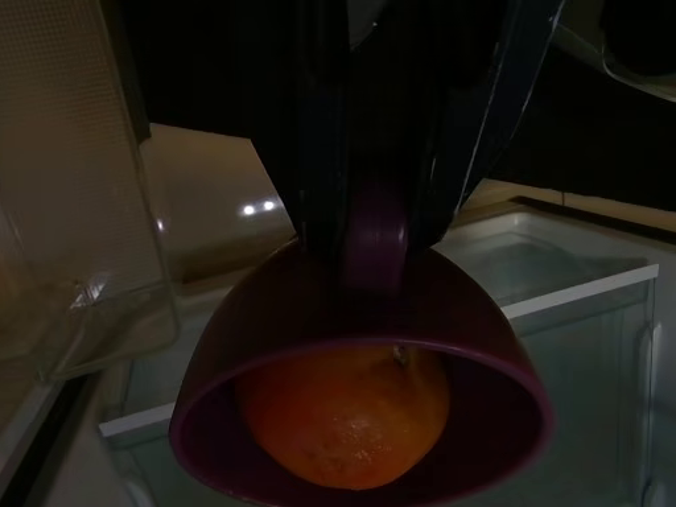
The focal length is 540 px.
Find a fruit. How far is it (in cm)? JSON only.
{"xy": [347, 416], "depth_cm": 10.4}
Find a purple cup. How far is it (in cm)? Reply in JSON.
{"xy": [206, 441], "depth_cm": 11.4}
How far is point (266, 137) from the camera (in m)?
0.069
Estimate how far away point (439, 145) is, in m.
0.069
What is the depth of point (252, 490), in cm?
12.0
